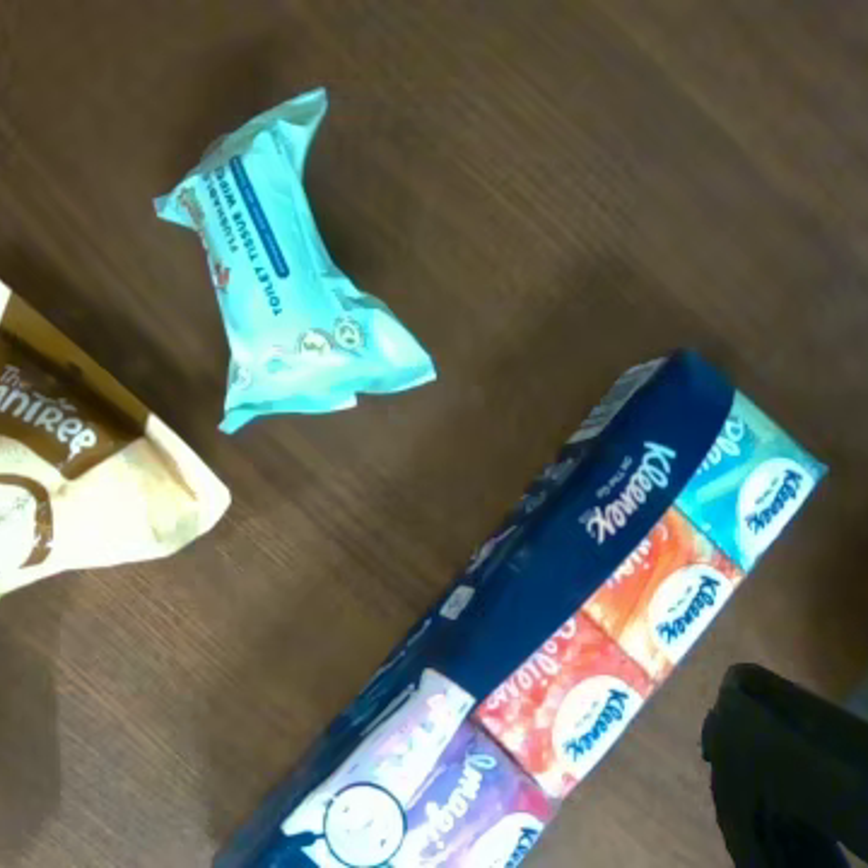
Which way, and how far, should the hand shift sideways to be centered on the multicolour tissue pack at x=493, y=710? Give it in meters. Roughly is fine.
0.06 meters right

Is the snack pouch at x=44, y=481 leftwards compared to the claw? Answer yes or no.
Yes

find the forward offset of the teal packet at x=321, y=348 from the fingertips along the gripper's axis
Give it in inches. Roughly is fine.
8 inches

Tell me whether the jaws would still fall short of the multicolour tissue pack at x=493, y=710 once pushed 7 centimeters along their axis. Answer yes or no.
Yes

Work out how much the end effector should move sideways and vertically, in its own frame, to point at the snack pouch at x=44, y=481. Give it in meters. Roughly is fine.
0.10 meters left / 0.06 meters down

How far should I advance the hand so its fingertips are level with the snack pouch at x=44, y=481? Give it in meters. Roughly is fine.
0.17 meters

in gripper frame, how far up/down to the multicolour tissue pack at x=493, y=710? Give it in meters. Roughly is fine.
0.13 meters down

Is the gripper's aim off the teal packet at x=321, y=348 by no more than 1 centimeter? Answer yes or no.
No

